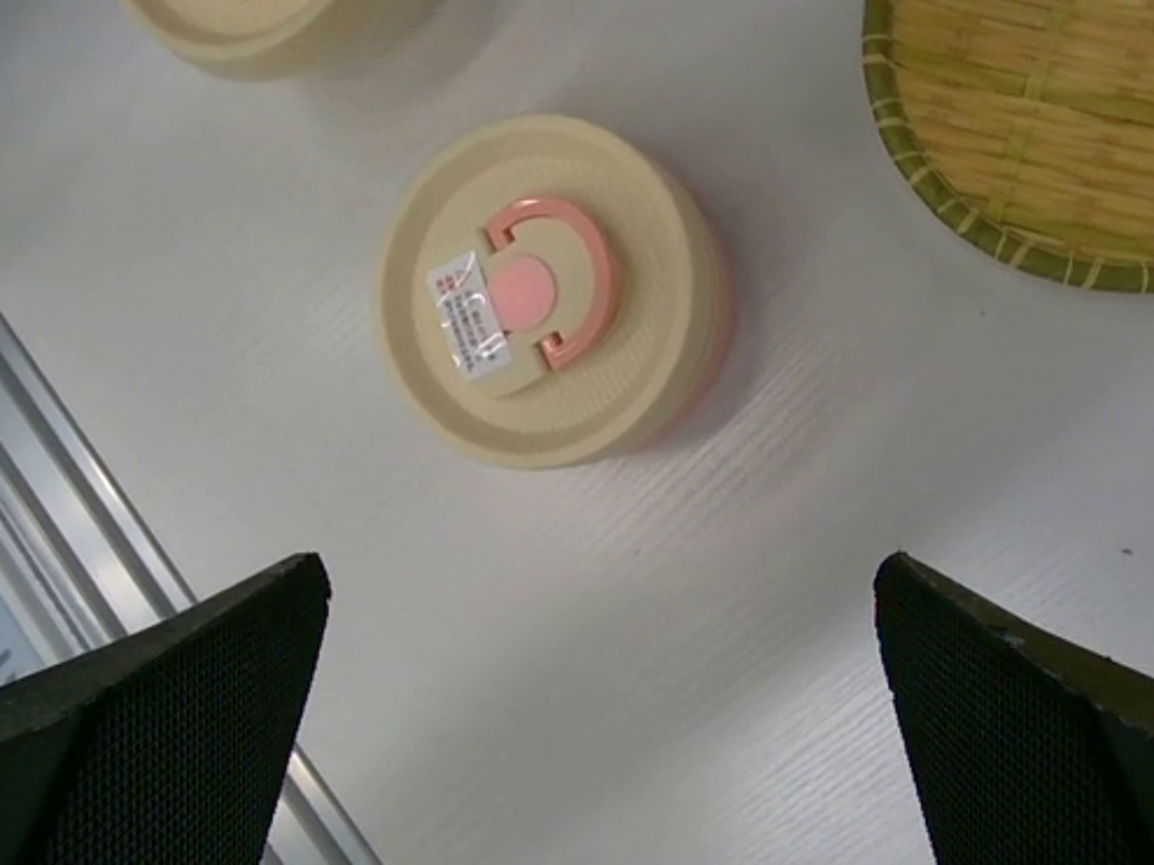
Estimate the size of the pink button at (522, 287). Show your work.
True span ≈ 2.4 cm
Edge pixels: (516, 257), (531, 330)
Span in the image = sqrt((531 - 516)^2 + (330 - 257)^2) = 75 px
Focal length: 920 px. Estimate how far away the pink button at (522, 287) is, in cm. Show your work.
Depth = focal length * true span / span in the image = 920 * 2.4 / 75 = 29.4 cm
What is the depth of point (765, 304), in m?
0.341
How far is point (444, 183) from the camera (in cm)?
30.7
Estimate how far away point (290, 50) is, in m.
0.326
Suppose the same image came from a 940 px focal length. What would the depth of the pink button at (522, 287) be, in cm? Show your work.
Depth = focal length * true span / span in the image = 940 * 2.4 / 75 = 30.1 cm
